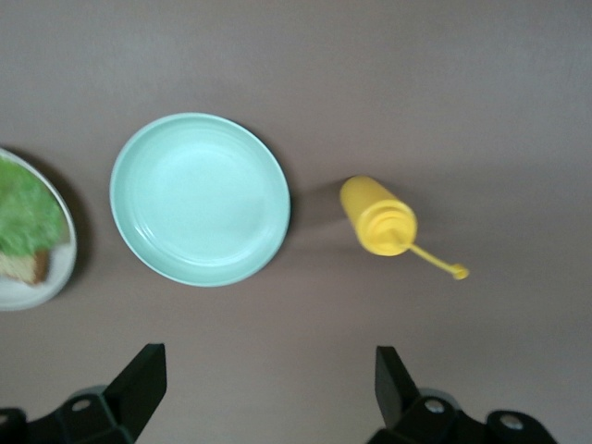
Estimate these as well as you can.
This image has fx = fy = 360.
Q1. Looking down the gripper's axis, how far ahead of the tips is the lettuce leaf at pixel (31, 222) (inches)?
A1. 9.4 inches

Q2. What's the along-axis gap between the gripper tips and the yellow squeeze bottle at pixel (385, 224) (inches)?
A2. 4.8 inches

Q3. Where does the yellow squeeze bottle at pixel (385, 224) sit laterally compared with the fingertips (inches)?
A3. Right by 3.2 inches

Q4. In the direction the gripper is pointing, how far off is the bread slice at pixel (25, 268) (inches)?
A4. 10.3 inches

Q5. Must the jaws be moved left so they line up with the lettuce leaf at pixel (31, 222)? (Y/N)
A5. Y

